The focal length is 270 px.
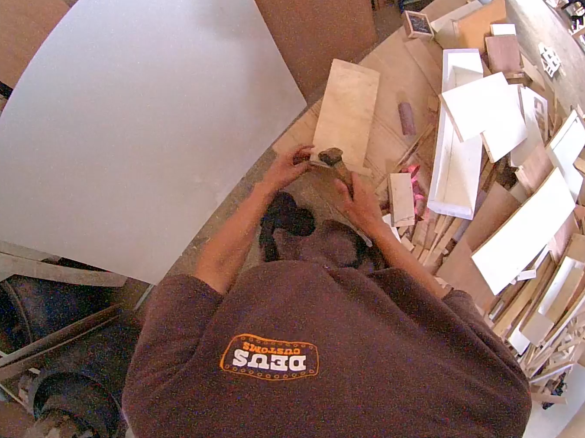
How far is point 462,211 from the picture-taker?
567 millimetres

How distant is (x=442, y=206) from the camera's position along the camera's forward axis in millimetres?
594

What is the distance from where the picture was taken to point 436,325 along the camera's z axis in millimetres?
330

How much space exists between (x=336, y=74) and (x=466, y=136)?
1.360ft

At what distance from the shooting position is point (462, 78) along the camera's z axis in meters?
0.645

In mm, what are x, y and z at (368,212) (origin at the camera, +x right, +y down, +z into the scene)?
(157, -12, 538)

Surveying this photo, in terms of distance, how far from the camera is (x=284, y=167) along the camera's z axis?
0.599 metres

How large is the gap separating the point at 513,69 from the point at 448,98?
56.5 cm

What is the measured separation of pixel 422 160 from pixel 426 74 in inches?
11.54

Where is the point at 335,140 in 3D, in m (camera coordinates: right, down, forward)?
(0.115, -0.210, 0.689)

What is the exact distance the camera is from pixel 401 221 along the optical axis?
69.5 cm

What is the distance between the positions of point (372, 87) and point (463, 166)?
0.350 metres

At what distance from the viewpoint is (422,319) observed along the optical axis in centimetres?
33.6

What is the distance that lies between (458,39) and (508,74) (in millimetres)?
295

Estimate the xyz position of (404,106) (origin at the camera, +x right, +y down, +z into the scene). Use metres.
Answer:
(0.339, -0.336, 0.702)

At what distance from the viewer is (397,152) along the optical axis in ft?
2.341

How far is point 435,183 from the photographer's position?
0.612 m
